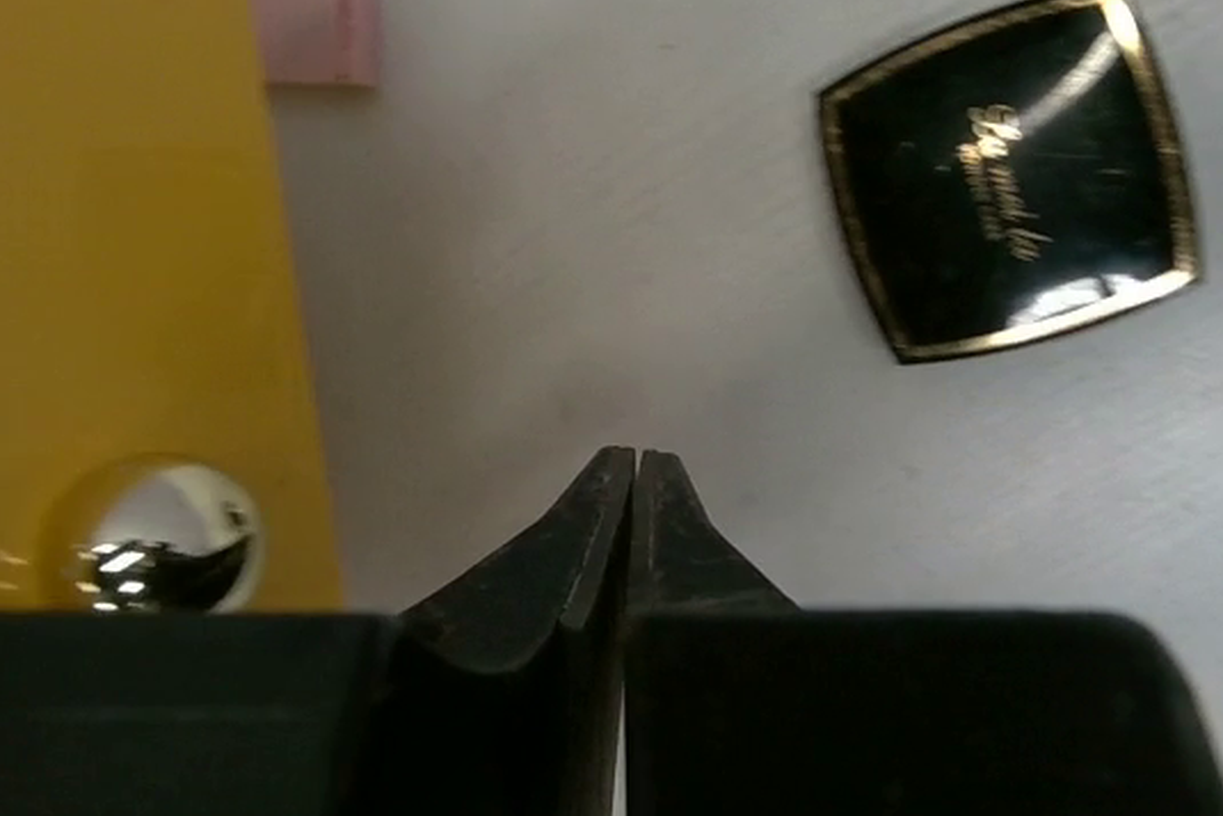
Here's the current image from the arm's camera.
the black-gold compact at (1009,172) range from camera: 178 mm
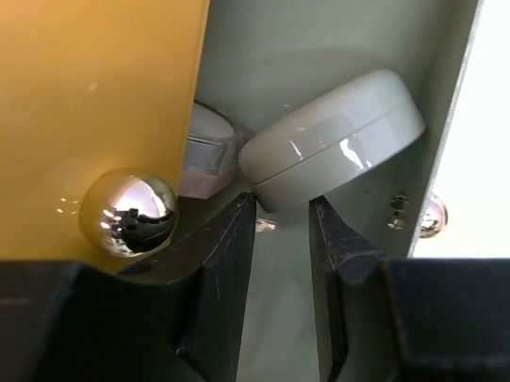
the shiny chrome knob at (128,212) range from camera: 95 mm
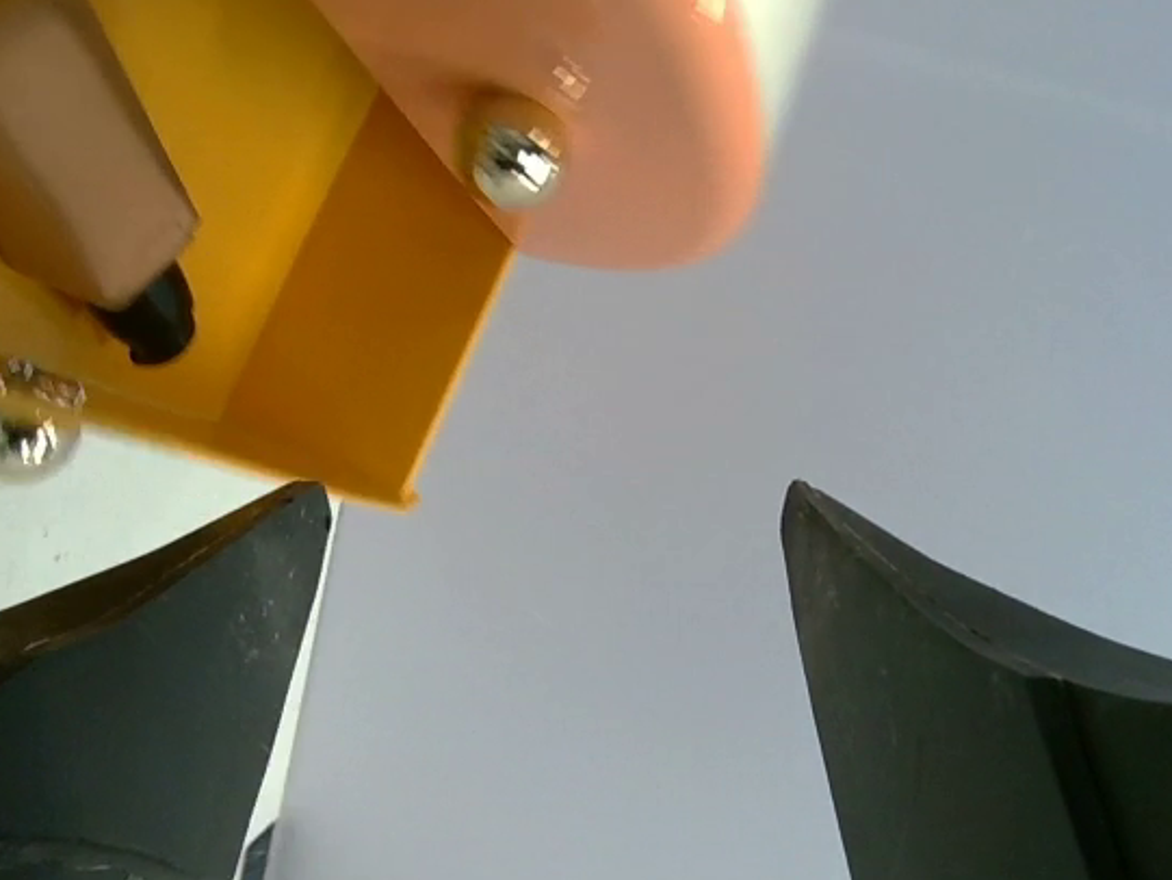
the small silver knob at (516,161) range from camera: 163 mm
